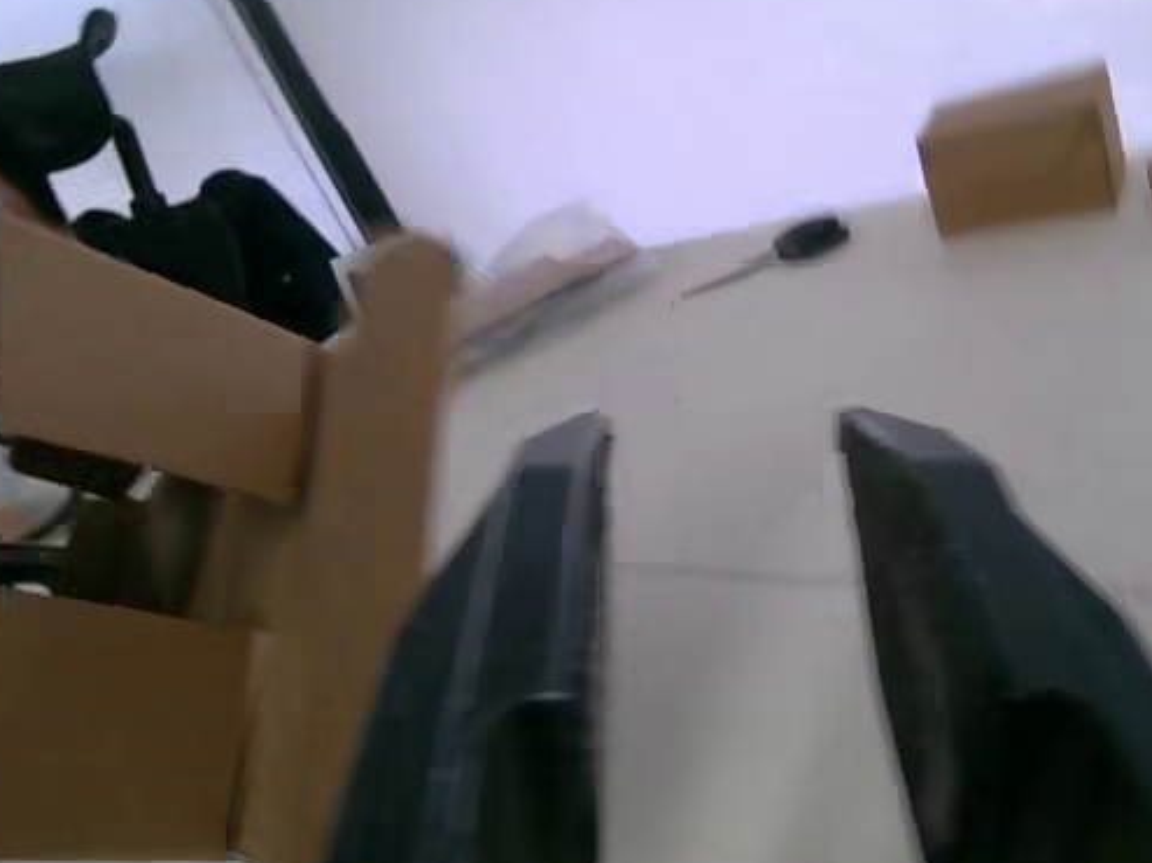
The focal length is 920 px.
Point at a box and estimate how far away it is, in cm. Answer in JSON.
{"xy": [1029, 152], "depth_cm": 49.7}
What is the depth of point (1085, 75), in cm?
49.7
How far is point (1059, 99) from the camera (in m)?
0.483
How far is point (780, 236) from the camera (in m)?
0.640
